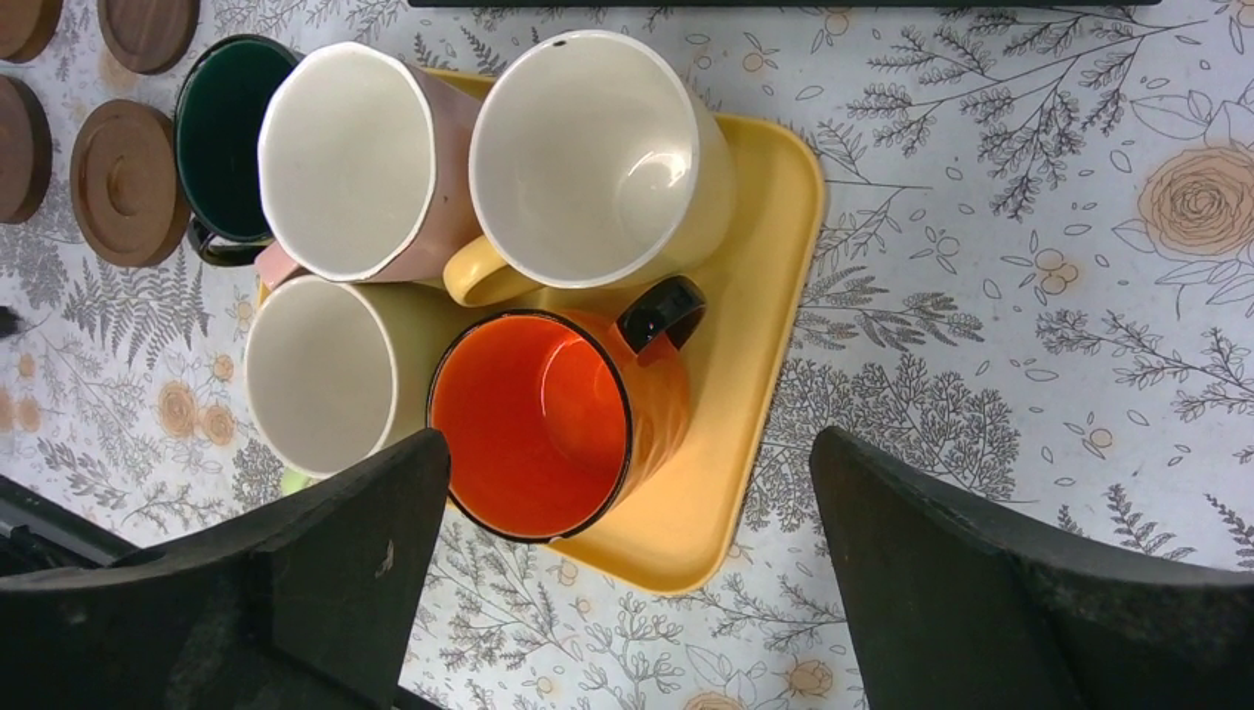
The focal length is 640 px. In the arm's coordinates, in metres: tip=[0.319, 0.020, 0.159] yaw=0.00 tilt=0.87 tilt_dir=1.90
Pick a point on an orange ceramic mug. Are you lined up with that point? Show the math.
Orange ceramic mug: at (559, 391)
Spot straight below the gripper: (754, 382)
Offset right in the picture ≈ -0.095 m
Offset up in the picture ≈ -0.006 m
Picture right, in the arm's axes = (cos(yaw), sin(yaw)) = (cos(0.00), sin(0.00)) = (1.000, 0.000)
Picture up, in the arm's axes = (-sin(yaw), cos(yaw)) = (0.000, 1.000)
Move = offset right * picture right + offset up * picture up = -0.095 * (1.000, 0.000) + (-0.006) * (0.000, 1.000) = (-0.095, -0.006) m
New position = tip + move = (0.319, 0.020) + (-0.095, -0.006) = (0.224, 0.014) m
Length of the move = sqrt((-0.095)^2 + (-0.006)^2) = 0.095 m
Lined up (within 0.02 m)? 0.095 >= 0.02, so no
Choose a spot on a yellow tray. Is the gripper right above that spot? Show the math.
Yellow tray: at (660, 543)
Spot straight below the gripper: (754, 382)
Offset right in the picture ≈ -0.046 m
Offset up in the picture ≈ -0.081 m
Picture right, in the arm's axes = (cos(yaw), sin(yaw)) = (cos(0.00), sin(0.00)) = (1.000, 0.000)
Picture up, in the arm's axes = (-sin(yaw), cos(yaw)) = (0.000, 1.000)
Move = offset right * picture right + offset up * picture up = -0.046 * (1.000, 0.000) + (-0.081) * (0.000, 1.000) = (-0.046, -0.081) m
New position = tip + move = (0.319, 0.020) + (-0.046, -0.081) = (0.273, -0.061) m
Length of the move = sqrt((-0.046)^2 + (-0.081)^2) = 0.093 m
Lined up (within 0.02 m)? 0.093 >= 0.02, so no
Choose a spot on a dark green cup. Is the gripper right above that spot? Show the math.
Dark green cup: at (237, 74)
Spot straight below the gripper: (754, 382)
Offset right in the picture ≈ -0.219 m
Offset up in the picture ≈ 0.140 m
Picture right, in the arm's axes = (cos(yaw), sin(yaw)) = (cos(0.00), sin(0.00)) = (1.000, 0.000)
Picture up, in the arm's axes = (-sin(yaw), cos(yaw)) = (0.000, 1.000)
Move = offset right * picture right + offset up * picture up = -0.219 * (1.000, 0.000) + 0.140 * (0.000, 1.000) = (-0.219, 0.140) m
New position = tip + move = (0.319, 0.020) + (-0.219, 0.140) = (0.100, 0.160) m
Length of the move = sqrt((-0.219)^2 + 0.140^2) = 0.260 m
Lined up (within 0.02 m)? 0.260 >= 0.02, so no
